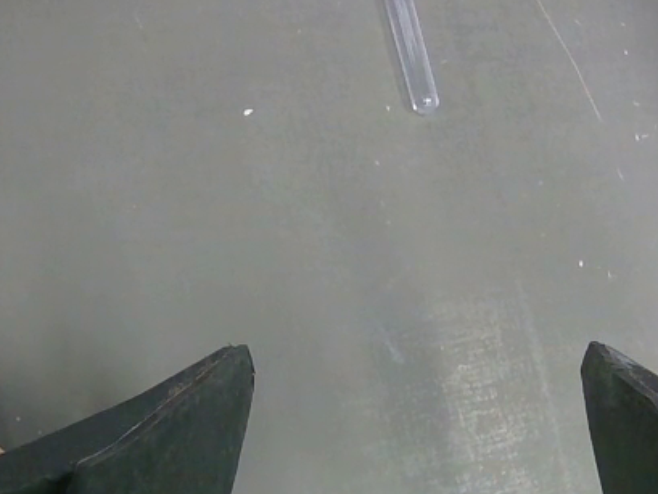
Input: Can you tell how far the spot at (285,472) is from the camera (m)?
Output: I'd estimate 0.250 m.
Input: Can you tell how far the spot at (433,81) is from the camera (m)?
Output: I'd estimate 0.299 m.
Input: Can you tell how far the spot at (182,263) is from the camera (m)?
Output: I'd estimate 0.263 m.
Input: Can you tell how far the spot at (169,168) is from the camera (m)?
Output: I'd estimate 0.272 m.
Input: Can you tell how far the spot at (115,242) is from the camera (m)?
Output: I'd estimate 0.261 m.
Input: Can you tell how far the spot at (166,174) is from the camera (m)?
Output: I'd estimate 0.271 m.
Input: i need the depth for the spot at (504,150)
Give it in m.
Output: Depth: 0.297 m.
